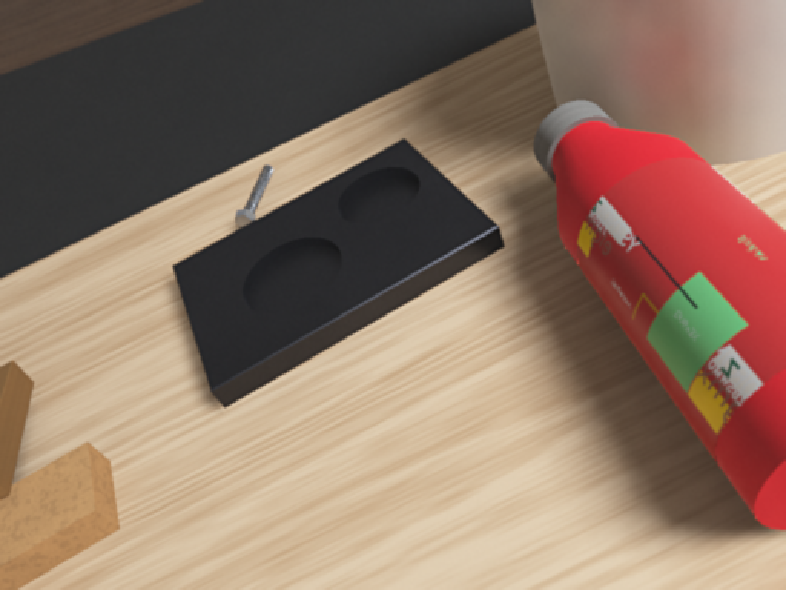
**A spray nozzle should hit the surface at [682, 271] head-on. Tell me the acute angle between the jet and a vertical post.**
29 degrees

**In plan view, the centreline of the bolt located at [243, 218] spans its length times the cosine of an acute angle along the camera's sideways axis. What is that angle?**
80 degrees

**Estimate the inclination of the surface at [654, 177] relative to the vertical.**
88 degrees

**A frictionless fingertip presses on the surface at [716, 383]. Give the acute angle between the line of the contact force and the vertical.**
54 degrees

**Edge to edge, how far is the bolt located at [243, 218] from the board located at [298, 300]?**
0.4 inches

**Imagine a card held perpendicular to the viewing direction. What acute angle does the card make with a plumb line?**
42 degrees

